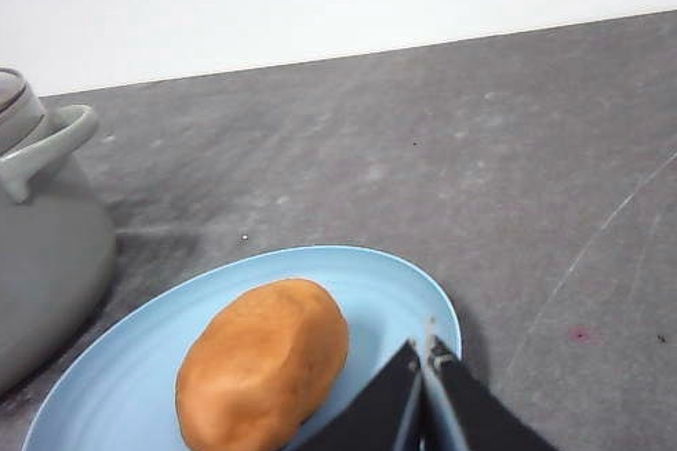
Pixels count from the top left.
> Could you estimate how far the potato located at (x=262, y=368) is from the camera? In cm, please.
The potato located at (x=262, y=368) sits about 25 cm away.
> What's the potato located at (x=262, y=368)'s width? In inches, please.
2 in wide.
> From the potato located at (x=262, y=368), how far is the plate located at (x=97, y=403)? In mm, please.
Close to 120 mm.
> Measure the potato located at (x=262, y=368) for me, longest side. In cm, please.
I'd put the potato located at (x=262, y=368) at 9 cm.
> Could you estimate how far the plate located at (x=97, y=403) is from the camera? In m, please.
The camera is 0.31 m from the plate located at (x=97, y=403).
